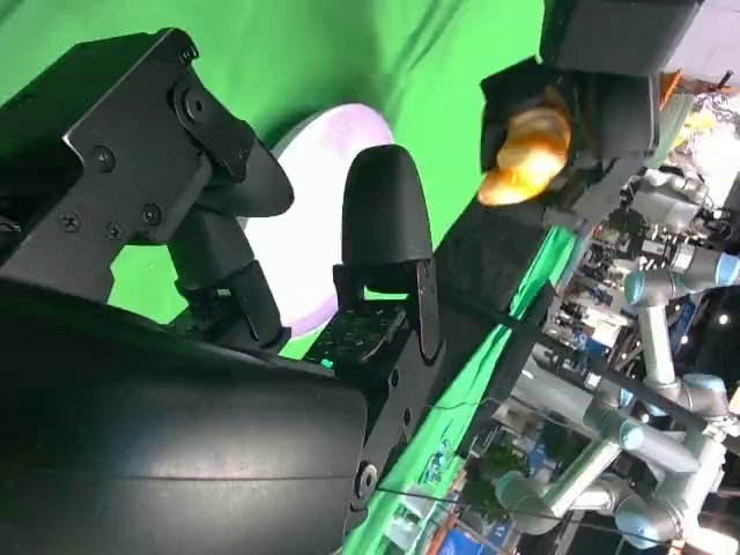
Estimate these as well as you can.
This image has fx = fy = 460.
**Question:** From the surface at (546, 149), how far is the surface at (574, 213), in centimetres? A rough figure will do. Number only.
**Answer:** 4

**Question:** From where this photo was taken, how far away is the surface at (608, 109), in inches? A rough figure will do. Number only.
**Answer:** 7

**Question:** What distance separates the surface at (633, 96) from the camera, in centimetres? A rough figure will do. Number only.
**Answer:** 18

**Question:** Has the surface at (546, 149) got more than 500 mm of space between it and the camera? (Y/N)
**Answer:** N

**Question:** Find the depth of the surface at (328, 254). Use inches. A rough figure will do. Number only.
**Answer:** 14

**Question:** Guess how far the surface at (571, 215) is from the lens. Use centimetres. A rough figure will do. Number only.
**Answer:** 23

